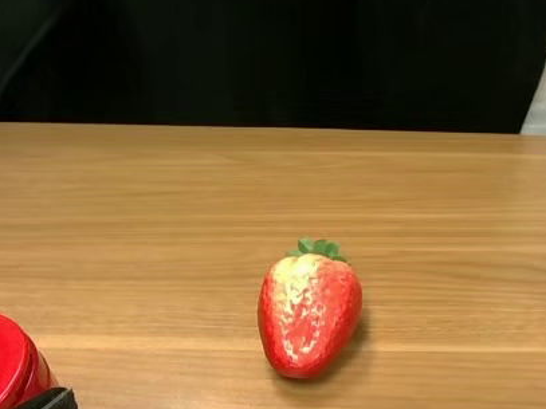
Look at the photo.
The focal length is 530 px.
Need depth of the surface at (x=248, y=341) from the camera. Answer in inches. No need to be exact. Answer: 12 in
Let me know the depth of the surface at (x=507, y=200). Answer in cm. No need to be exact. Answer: 46 cm
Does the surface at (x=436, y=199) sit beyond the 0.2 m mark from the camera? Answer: yes
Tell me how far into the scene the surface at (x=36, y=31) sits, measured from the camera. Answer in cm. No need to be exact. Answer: 67 cm
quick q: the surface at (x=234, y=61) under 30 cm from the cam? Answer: no
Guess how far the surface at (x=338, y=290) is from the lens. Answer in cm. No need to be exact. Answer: 29 cm
